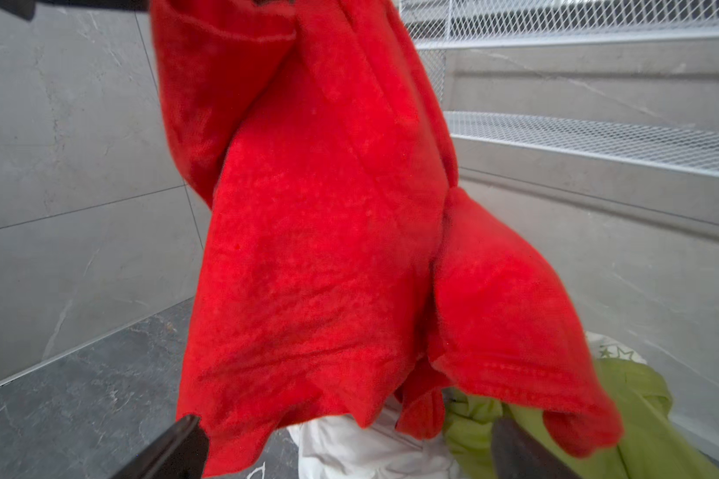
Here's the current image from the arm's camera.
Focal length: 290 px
In this photo, the way the olive-green cloth at x=654, y=476 must go, left or right, to reach the red cloth at x=370, y=291 is left.
The answer for where the olive-green cloth at x=654, y=476 is vertically in the image relative to the red cloth at x=370, y=291 is down.
Compared with the red cloth at x=370, y=291, the olive-green cloth at x=654, y=476 is, in distance from the camera, farther.
